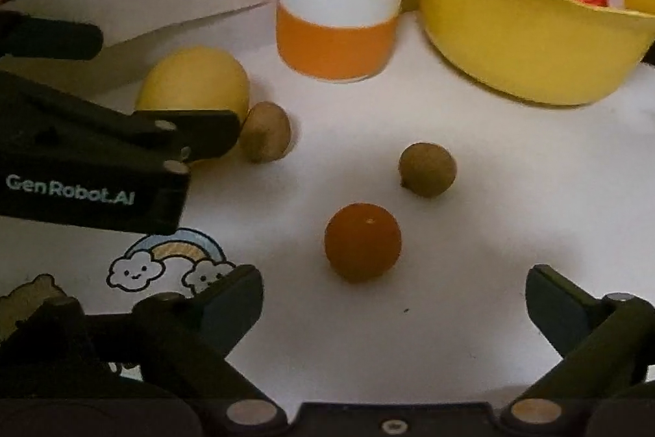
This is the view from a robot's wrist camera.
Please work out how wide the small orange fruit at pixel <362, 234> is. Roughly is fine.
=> Roughly 3 centimetres
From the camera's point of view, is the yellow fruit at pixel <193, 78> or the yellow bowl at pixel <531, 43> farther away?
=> The yellow bowl
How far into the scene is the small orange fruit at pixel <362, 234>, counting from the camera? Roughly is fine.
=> Roughly 20 centimetres
